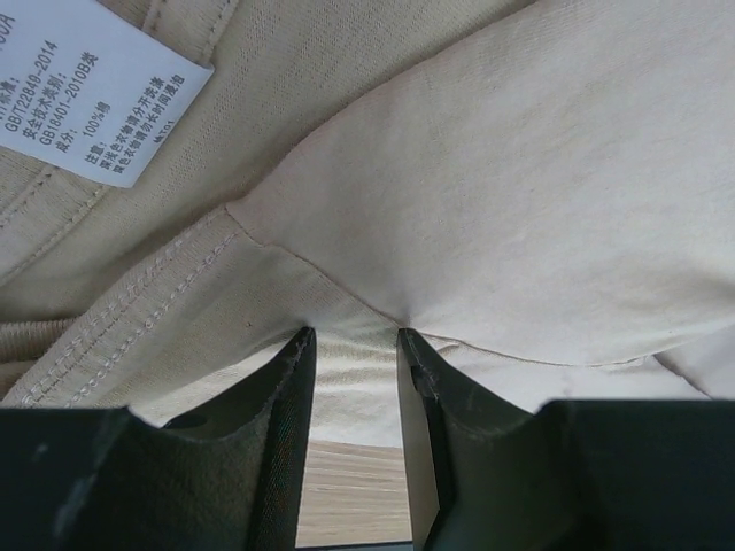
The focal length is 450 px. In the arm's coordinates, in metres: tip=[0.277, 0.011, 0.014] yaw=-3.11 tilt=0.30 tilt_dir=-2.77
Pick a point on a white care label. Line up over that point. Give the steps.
White care label: at (95, 92)
Spot straight below the gripper: (357, 330)
Error right in the picture ≈ -0.048 m
Error up in the picture ≈ 0.085 m
Picture right, in the arm's axes = (cos(yaw), sin(yaw)) = (cos(-3.11), sin(-3.11)) = (-1.000, -0.032)
Picture up, in the arm's axes = (-sin(yaw), cos(yaw)) = (0.032, -1.000)
Move = error right * picture right + error up * picture up = -0.048 * (-1.000, -0.032) + 0.085 * (0.032, -1.000) = (0.051, -0.083) m
New position = tip + move = (0.277, 0.011) + (0.051, -0.083) = (0.328, -0.072) m
Distance to move = sqrt(0.051^2 + (-0.083)^2) = 0.097 m
Lined up before moving (within 0.02 m)? 0.097 >= 0.02, so no
